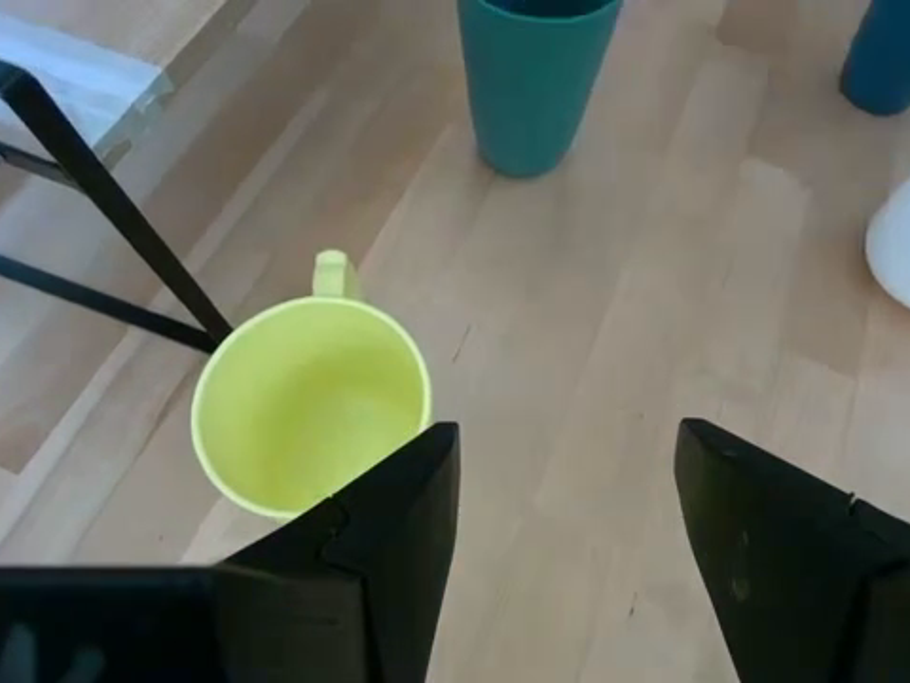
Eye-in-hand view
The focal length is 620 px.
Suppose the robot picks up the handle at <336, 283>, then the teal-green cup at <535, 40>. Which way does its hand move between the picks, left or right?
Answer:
right
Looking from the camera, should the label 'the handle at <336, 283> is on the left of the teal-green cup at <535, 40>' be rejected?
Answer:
no
